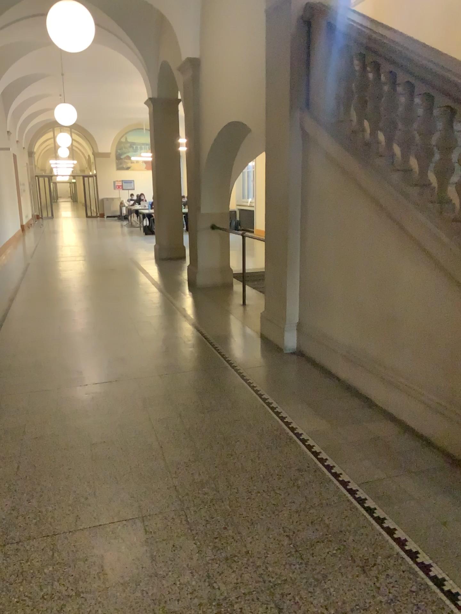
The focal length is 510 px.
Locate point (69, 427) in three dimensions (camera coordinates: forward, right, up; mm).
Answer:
(3314, -1041, -826)

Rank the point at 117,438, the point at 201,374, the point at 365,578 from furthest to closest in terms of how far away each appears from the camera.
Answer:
the point at 201,374
the point at 117,438
the point at 365,578

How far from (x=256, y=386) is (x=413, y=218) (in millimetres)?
1703

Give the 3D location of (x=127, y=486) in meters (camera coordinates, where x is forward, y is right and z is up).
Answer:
(2.64, -0.53, -0.97)

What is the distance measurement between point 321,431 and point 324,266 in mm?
1509

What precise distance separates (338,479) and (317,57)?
319 cm

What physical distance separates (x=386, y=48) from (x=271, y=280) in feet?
7.48

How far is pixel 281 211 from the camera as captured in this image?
4691 millimetres

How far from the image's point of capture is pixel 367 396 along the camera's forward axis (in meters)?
3.66

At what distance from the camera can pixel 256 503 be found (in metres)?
2.48

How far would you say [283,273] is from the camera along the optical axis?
4.71 metres

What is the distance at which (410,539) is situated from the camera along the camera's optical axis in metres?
2.21

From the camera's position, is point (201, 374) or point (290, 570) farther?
point (201, 374)

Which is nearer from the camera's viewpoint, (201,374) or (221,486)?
(221,486)

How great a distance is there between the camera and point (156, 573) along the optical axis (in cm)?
205

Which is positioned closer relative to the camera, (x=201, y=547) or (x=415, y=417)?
(x=201, y=547)

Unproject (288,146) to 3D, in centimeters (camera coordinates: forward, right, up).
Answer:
(449, 52, 136)

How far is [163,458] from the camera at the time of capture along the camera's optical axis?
2920mm

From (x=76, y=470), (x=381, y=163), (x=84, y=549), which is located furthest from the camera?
(x=381, y=163)

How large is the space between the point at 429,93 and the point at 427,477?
86.3 inches

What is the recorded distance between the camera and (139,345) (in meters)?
4.91

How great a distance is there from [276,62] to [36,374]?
338 cm

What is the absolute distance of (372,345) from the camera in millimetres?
3621
